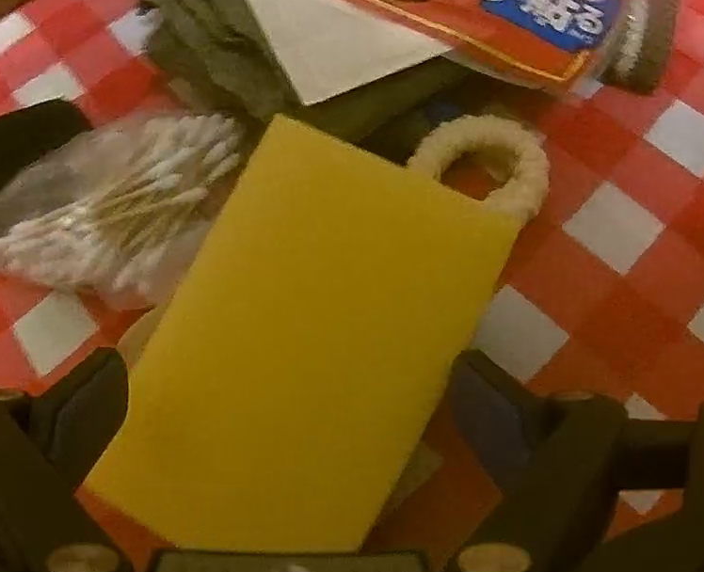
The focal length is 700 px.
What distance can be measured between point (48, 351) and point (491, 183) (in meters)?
0.165

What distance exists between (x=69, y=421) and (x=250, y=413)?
0.164ft

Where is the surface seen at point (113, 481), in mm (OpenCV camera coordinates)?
(-54, 47, 153)

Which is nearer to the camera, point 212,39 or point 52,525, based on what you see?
point 52,525

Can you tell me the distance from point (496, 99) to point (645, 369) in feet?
0.377

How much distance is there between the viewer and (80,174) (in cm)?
22.7

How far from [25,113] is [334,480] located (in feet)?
0.714

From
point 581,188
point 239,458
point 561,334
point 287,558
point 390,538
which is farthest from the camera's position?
point 581,188

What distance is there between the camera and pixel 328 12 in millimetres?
231

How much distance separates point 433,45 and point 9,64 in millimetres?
206

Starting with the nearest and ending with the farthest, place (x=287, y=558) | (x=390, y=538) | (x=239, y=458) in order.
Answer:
1. (x=287, y=558)
2. (x=239, y=458)
3. (x=390, y=538)

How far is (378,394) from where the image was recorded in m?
0.149

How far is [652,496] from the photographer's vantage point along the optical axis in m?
0.180

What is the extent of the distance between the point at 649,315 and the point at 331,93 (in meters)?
0.125

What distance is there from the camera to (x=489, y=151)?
0.232 m

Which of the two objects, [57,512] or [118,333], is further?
[118,333]

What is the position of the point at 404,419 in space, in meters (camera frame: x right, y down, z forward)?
(0.011, 0.029, 0.148)

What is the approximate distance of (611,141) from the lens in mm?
243

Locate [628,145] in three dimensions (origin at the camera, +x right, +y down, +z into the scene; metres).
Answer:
(0.103, -0.049, 0.242)

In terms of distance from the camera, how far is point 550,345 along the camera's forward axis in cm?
21.2

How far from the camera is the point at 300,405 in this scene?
0.150 meters

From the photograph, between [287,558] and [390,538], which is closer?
[287,558]

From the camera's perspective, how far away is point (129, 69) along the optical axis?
286 millimetres
